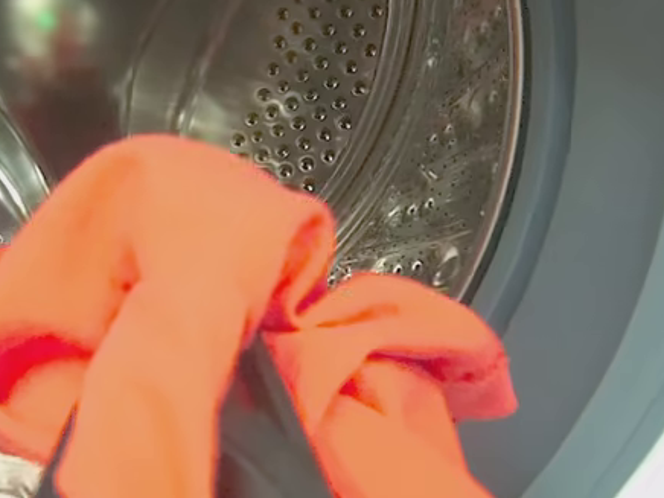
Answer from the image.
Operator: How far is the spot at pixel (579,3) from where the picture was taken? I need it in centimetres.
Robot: 17.9 cm
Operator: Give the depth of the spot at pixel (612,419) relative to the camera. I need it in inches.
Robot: 8.1 in
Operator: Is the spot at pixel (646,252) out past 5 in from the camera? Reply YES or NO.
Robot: YES
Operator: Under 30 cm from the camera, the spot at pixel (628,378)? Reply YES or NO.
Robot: YES
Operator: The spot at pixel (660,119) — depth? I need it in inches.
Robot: 6.9 in
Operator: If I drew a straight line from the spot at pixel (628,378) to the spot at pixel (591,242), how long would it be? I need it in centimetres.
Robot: 3.5 cm
